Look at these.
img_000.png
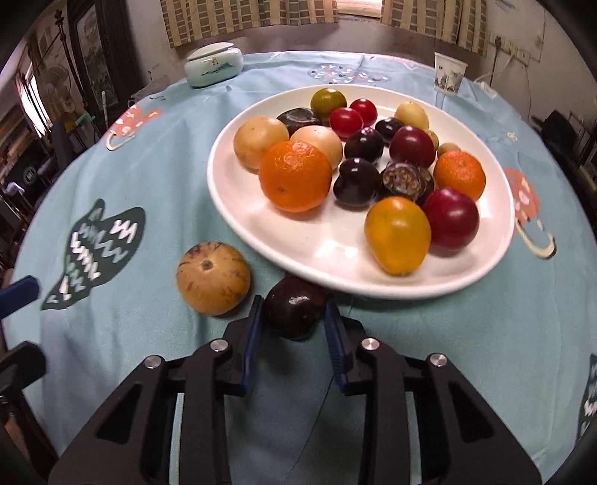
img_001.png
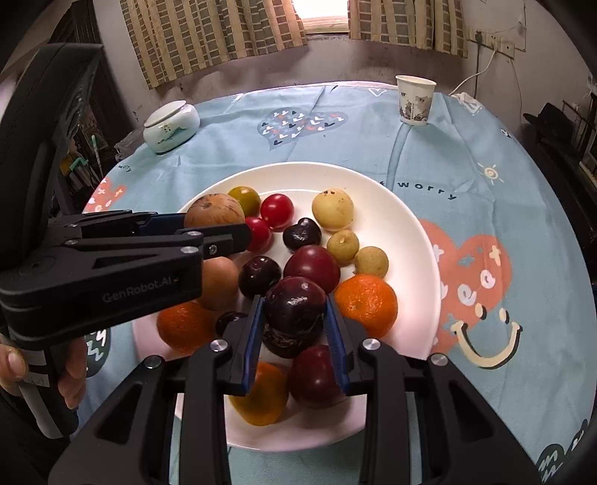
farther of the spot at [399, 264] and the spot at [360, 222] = The spot at [360, 222]
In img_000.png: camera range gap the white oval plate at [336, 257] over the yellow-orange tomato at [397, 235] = 29 mm
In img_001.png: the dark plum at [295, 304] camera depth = 108 mm
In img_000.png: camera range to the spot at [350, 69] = 364 mm
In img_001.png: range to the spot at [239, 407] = 109 mm
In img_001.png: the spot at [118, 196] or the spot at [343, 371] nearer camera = The spot at [343, 371]
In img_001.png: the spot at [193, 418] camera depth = 44 mm
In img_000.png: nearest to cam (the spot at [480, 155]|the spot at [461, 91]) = The spot at [480, 155]
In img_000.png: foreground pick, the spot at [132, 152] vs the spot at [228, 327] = The spot at [228, 327]
